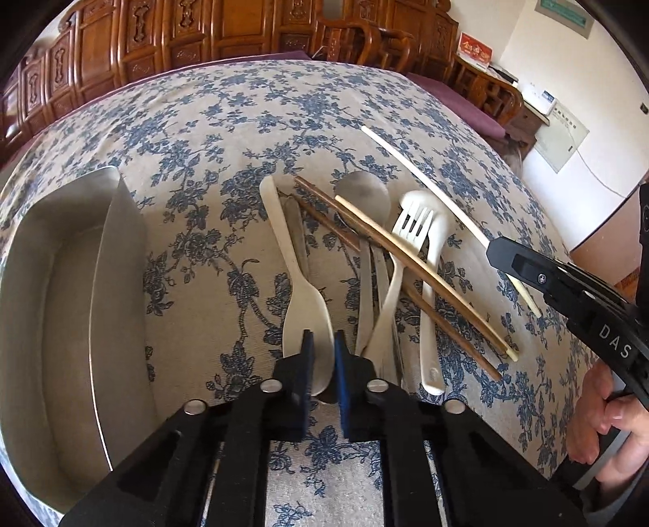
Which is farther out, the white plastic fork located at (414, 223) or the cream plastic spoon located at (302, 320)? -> white plastic fork
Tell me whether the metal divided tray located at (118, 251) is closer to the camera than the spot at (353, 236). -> Yes
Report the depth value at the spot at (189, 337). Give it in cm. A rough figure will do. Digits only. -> 13
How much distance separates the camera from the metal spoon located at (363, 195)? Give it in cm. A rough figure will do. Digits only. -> 17
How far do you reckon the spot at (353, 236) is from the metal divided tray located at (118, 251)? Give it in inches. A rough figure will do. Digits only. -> 6
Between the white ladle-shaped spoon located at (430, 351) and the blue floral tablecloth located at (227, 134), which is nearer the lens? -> white ladle-shaped spoon
